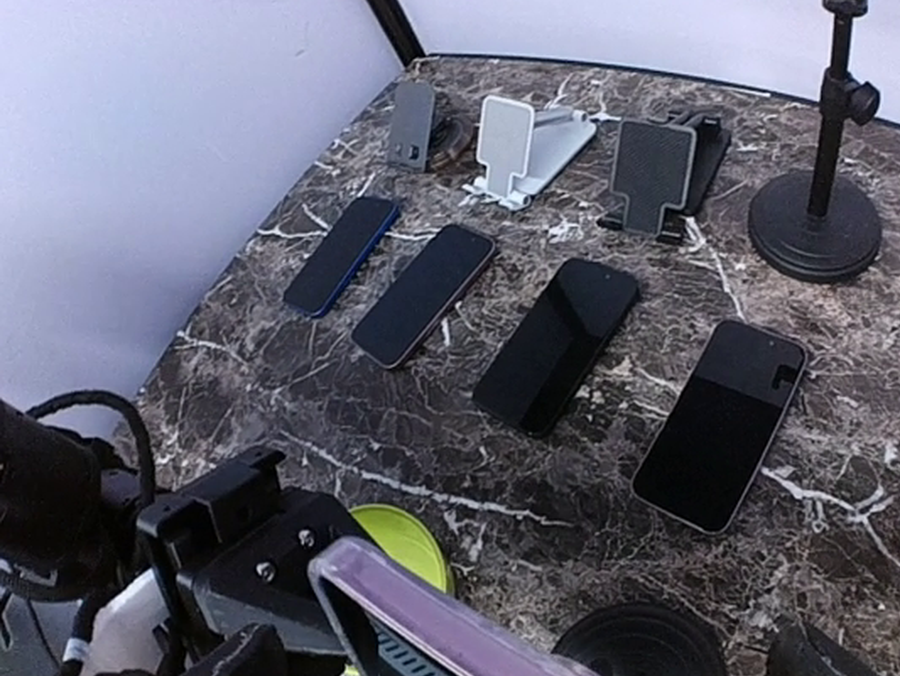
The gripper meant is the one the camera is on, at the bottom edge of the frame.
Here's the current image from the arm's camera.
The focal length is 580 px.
If the end effector travels 90 centimetres straight along where it's pointed, does it stop short of the black plastic folding stand seen at (654, 154)? -> no
Find the left/right offset of the black plastic folding stand seen at (654, 154) relative to the tips of the gripper. Report lengths in cm. Digits only. Positive means left. -> -10.2
Gripper-frame vertical error to the black plastic folding stand seen at (654, 154)? Report lengths in cm. Digits only. Count down as positive. -> -5.7
